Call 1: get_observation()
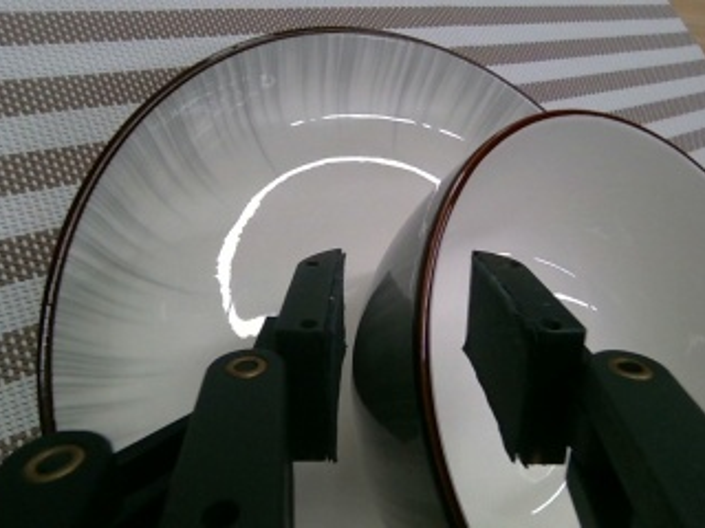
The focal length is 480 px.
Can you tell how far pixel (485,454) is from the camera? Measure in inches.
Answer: 5.8
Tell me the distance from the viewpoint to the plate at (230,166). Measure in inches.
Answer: 5.2
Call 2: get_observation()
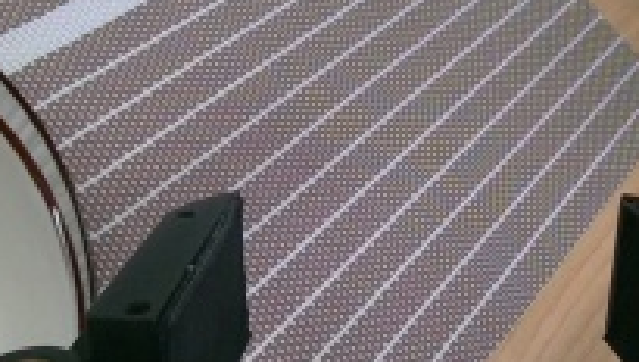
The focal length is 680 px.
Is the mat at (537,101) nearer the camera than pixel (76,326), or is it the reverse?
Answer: pixel (76,326)
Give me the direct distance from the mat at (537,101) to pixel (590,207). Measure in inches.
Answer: 1.7
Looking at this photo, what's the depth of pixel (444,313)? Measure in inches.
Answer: 8.0
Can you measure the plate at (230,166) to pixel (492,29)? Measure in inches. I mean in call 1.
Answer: 6.3
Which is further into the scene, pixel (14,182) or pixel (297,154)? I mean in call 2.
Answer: pixel (297,154)
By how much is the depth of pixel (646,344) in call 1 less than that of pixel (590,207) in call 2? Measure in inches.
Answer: 2.8
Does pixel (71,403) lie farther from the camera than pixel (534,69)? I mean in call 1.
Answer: No
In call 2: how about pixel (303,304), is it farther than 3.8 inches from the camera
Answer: Yes
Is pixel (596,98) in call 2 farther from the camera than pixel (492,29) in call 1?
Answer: Yes
